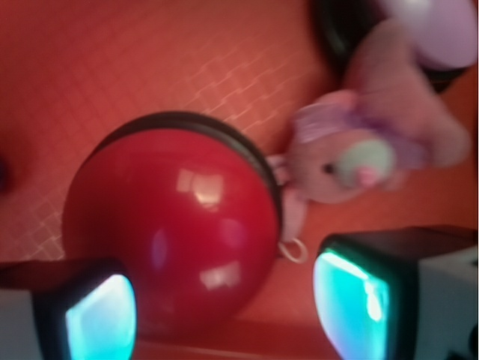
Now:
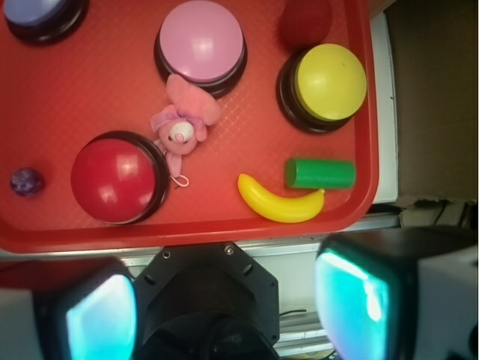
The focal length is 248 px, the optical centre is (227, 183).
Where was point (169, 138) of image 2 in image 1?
[328, 167]
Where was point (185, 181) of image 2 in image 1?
[299, 253]
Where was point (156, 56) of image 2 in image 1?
out of view
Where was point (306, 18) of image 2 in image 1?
out of view
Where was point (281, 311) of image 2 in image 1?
out of view
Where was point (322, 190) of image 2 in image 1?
out of view
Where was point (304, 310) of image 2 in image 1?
out of view
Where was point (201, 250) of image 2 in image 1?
out of view
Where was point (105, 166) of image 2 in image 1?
[166, 206]
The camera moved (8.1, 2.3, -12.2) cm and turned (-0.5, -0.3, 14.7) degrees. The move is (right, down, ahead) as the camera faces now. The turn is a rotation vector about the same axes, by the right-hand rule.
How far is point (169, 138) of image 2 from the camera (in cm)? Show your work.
In image 1: (328, 167)
Lens distortion: small
Corrected for the turn = (328, 167) rotated by (0.5, 0.3, -14.7) degrees = (322, 139)
Disparity in x = 322 - 169 = 153 px
Pixels from centre = 322 - 227 = 95 px
Depth = (focal length × move right - pixels from centre × move ahead) / disparity = (248 × 8.1 - 95 × (-12.2)) / 153 = (2008.8 - (-1159)) / 153 = 3167.8 / 153 = 20.7 cm
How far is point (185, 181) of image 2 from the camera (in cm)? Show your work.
In image 1: (299, 253)
Lens distortion: small
Corrected for the turn = (299, 253) rotated by (0.5, 0.3, -14.7) degrees = (315, 230)
Disparity in x = 315 - 185 = 130 px
Pixels from centre = 315 - 227 = 88 px
Depth = (focal length × move right - pixels from centre × move ahead) / disparity = (248 × 8.1 - 88 × (-12.2)) / 130 = (2008.8 - (-1073.6)) / 130 = 3082.4 / 130 = 23.7 cm
